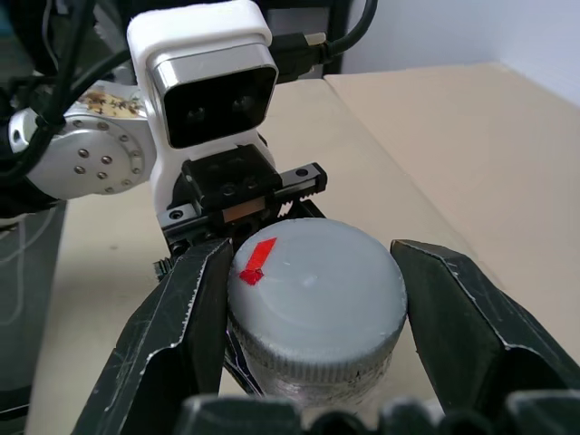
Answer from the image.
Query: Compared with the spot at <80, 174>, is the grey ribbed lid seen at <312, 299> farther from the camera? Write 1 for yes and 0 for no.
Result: 0
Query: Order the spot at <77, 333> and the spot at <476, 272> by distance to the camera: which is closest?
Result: Comparing how far the spot at <77, 333> and the spot at <476, 272> are from the camera, the nearer is the spot at <476, 272>.
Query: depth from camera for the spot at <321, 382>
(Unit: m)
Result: The camera depth at the spot at <321, 382> is 0.080 m.
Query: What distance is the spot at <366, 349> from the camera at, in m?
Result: The spot at <366, 349> lies at roughly 0.078 m from the camera.
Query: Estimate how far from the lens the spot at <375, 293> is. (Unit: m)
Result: The camera's distance to the spot at <375, 293> comes out to 0.088 m.
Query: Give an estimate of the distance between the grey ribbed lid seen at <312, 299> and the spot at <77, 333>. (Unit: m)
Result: Straight-line distance, the grey ribbed lid seen at <312, 299> to the spot at <77, 333>: 0.271 m.
